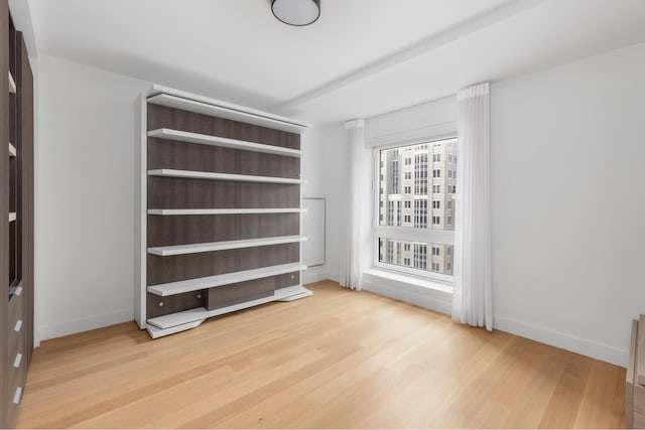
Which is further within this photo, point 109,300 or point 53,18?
point 109,300

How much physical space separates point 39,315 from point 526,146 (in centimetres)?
438

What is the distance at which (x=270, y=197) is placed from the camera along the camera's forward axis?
143 inches

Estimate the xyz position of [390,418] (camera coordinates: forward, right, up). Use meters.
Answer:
(1.59, 0.37, -1.10)

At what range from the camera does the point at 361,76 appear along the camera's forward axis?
2691 mm

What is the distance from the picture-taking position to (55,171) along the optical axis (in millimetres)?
2469

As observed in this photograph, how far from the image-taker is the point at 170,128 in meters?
2.85

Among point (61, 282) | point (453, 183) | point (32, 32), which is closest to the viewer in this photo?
point (32, 32)

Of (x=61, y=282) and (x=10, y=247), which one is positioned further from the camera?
(x=61, y=282)

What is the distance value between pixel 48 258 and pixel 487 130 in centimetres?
401

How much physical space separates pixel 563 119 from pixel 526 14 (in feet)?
3.47

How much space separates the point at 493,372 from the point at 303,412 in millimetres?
1356

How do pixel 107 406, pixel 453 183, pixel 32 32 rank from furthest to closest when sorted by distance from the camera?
pixel 453 183 > pixel 32 32 > pixel 107 406

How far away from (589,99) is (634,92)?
24 cm

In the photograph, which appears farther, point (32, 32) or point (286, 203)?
point (286, 203)

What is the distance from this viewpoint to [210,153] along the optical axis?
3.11 metres

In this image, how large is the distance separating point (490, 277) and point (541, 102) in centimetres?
159

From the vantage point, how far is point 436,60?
232cm

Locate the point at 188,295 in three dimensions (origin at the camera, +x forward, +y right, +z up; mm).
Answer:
(3006, -1372, -828)

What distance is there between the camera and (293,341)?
97.7 inches

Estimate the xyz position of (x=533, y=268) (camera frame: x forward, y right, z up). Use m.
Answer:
(2.55, 1.84, -0.47)

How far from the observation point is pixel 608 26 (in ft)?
6.11

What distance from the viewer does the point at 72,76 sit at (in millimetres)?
2531
